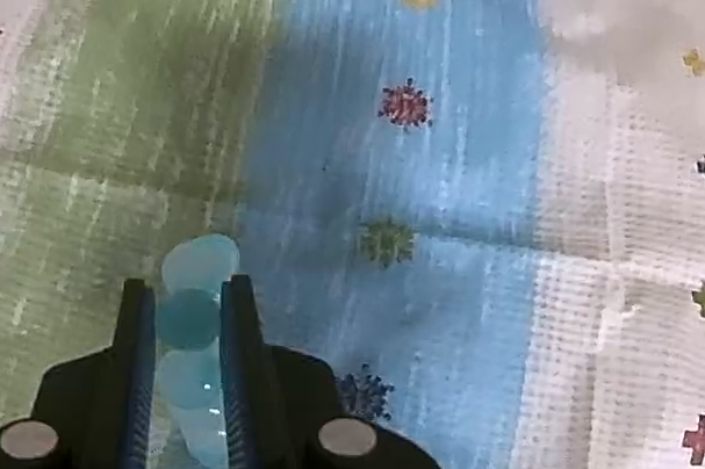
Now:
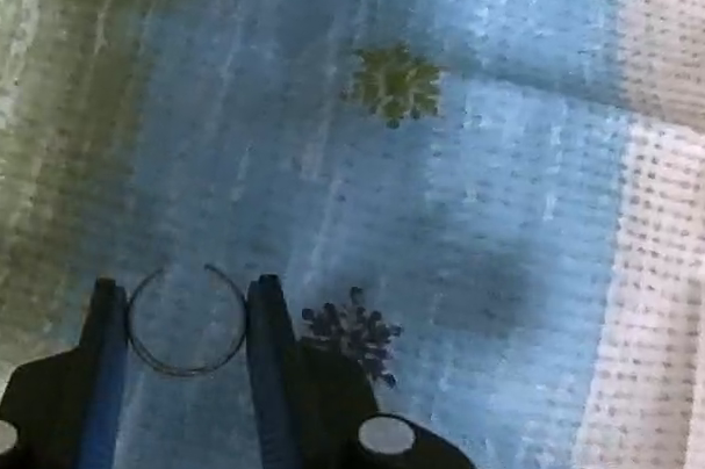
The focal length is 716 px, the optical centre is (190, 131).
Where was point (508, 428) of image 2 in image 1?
[464, 449]
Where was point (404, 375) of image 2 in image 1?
[395, 415]
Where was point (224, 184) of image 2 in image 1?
[286, 305]
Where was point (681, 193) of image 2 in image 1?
[578, 299]
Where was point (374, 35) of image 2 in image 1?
[373, 213]
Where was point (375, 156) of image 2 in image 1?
[375, 284]
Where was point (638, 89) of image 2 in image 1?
[548, 235]
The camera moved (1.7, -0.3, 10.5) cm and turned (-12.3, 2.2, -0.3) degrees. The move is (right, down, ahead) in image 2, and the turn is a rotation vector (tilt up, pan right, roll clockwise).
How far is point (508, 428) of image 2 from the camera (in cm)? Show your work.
In image 1: (464, 449)
Lens distortion: too large to triangulate
Depth by eye ≈ 13.1 cm
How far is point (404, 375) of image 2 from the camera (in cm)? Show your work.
In image 1: (395, 415)
Lens distortion: too large to triangulate
Depth by eye ≈ 13.6 cm
